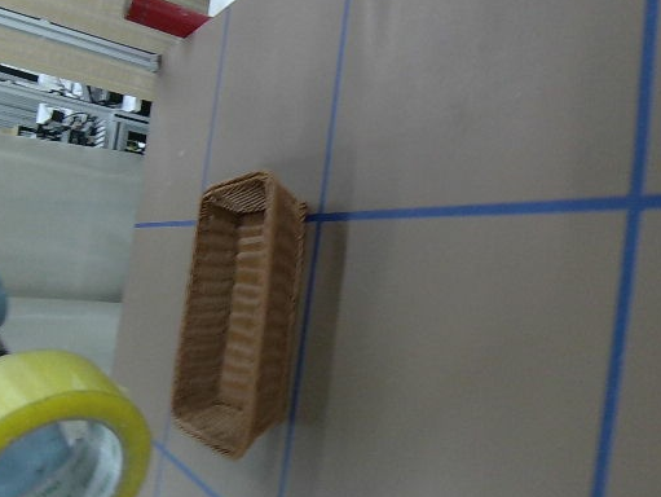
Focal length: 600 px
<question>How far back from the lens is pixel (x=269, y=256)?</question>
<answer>27.6 inches</answer>
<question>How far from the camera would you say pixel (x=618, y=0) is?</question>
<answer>17.3 inches</answer>
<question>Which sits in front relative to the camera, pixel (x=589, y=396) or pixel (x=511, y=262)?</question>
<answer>pixel (x=589, y=396)</answer>
